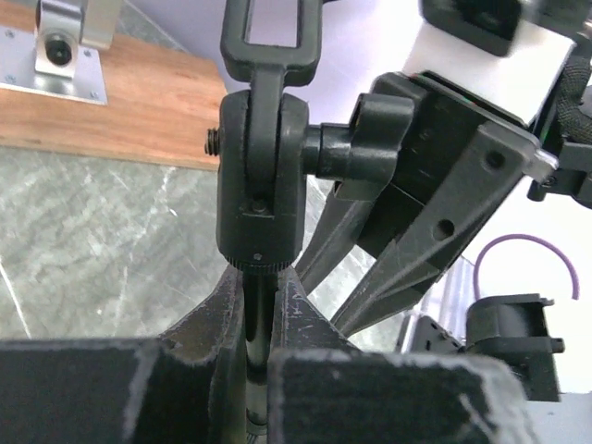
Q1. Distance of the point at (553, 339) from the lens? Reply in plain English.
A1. Roughly 31.2 cm from the viewpoint.

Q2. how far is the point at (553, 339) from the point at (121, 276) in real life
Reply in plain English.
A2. roughly 35.0 cm

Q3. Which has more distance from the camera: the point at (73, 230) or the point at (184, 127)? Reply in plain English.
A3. That's the point at (184, 127).

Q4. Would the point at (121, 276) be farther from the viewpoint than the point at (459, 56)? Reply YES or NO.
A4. YES

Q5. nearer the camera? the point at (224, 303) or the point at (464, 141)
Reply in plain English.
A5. The closer one is the point at (224, 303).

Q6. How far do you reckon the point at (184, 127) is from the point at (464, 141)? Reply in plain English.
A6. approx 37.2 cm

